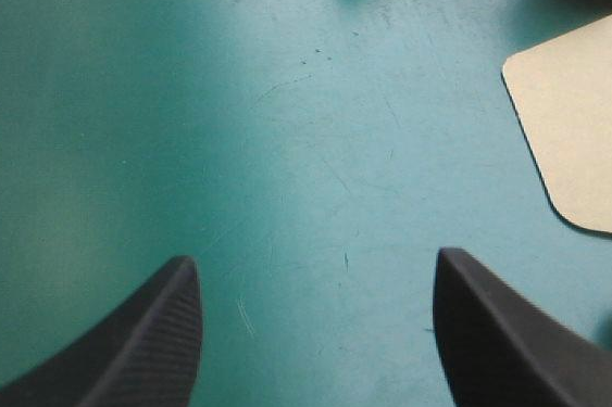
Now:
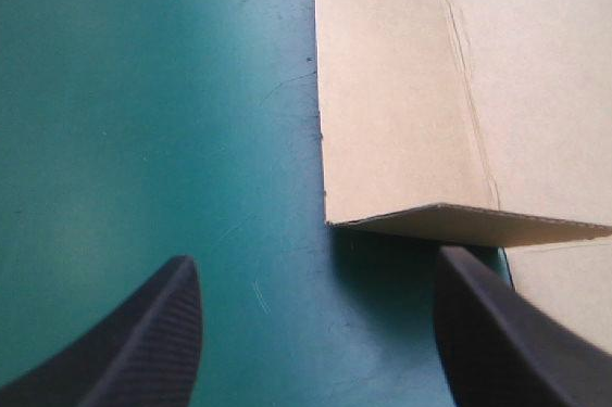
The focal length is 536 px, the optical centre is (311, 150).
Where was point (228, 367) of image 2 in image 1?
[207, 393]
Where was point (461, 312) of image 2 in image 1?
on the gripper
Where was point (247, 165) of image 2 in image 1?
[235, 172]
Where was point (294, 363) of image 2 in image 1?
[280, 390]
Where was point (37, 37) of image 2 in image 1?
[15, 31]
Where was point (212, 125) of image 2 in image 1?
[198, 128]
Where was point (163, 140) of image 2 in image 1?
[145, 143]
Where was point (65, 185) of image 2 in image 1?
[36, 188]
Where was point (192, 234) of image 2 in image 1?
[173, 245]
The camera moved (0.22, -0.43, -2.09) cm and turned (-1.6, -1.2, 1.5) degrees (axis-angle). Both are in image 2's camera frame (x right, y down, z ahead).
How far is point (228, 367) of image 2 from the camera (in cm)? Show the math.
Same point in image 1: (207, 393)
Lens distortion: small
Corrected for the turn = (207, 393) rotated by (1.6, 1.2, -1.5) degrees = (226, 377)
Parallax in y = 377 - 367 = 10 px
Pixels from centre = 377 - 150 = 227 px
Depth = (focal length × move down - pixels from centre × move ahead) / parallax = (536 × (-0.43) - 227 × (-2.09)) / 10 = (-230.48 - (-474.43)) / 10 = 243.95 / 10 = 24.4 cm
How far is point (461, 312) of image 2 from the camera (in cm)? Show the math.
Same point in image 1: it moves with the camera, so can't triangulate
Estimated depth ≈ 9.9 cm
